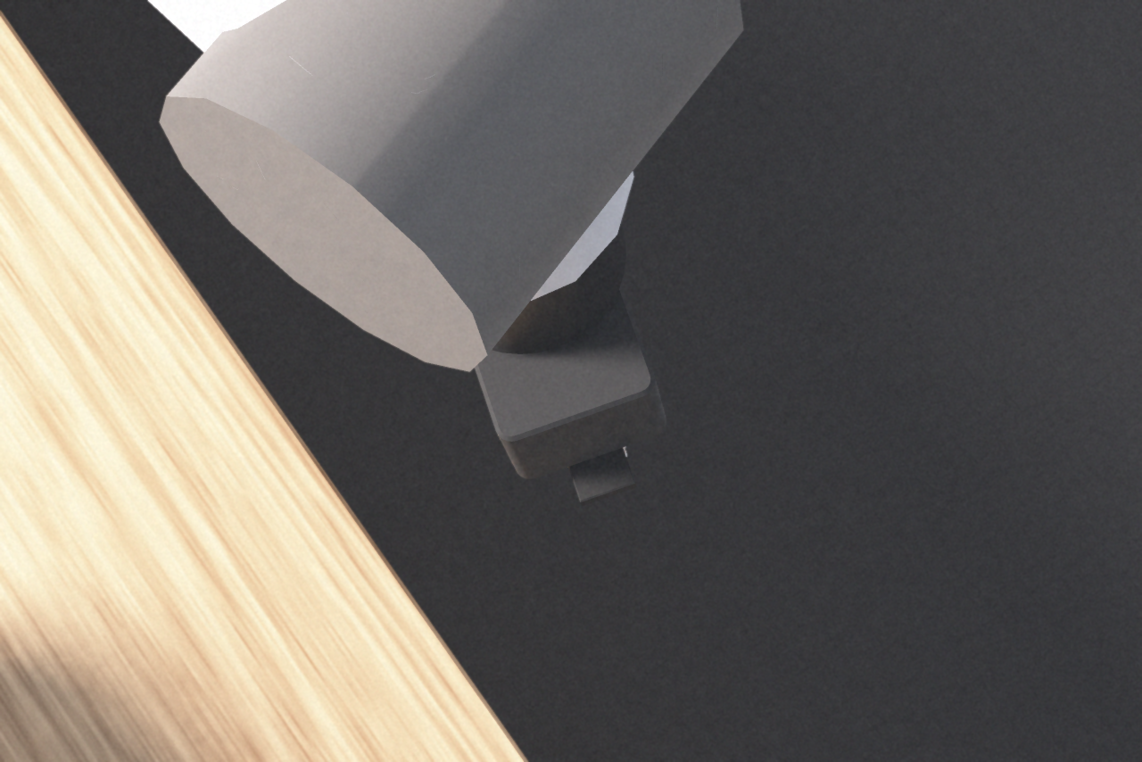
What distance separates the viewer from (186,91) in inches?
24.36

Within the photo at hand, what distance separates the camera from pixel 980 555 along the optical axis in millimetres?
1946

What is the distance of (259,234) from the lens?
0.68 meters

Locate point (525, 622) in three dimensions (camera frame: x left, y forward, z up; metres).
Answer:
(0.034, 1.909, -0.181)

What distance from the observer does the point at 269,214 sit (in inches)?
25.72

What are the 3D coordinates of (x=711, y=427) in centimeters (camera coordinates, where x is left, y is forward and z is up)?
(-10.8, 196.4, -3.6)

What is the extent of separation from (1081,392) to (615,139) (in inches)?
55.74

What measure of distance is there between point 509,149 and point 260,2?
7.3 cm

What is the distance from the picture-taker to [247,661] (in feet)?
3.79

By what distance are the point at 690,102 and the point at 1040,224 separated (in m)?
0.30

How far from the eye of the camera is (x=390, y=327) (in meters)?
0.67

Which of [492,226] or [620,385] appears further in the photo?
[620,385]

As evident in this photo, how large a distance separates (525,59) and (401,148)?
39 millimetres

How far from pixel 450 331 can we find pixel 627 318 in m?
0.15

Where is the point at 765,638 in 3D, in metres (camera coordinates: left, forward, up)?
(-0.146, 1.916, -0.193)

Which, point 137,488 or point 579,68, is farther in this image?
point 137,488

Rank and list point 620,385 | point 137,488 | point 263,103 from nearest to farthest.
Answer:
point 263,103 → point 620,385 → point 137,488

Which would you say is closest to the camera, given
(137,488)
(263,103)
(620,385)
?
(263,103)

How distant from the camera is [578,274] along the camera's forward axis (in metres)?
0.71

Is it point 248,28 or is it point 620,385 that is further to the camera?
point 620,385

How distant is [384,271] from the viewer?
0.63m

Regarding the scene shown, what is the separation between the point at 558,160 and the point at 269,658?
1.915ft

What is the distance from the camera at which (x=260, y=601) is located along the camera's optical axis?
1165 millimetres
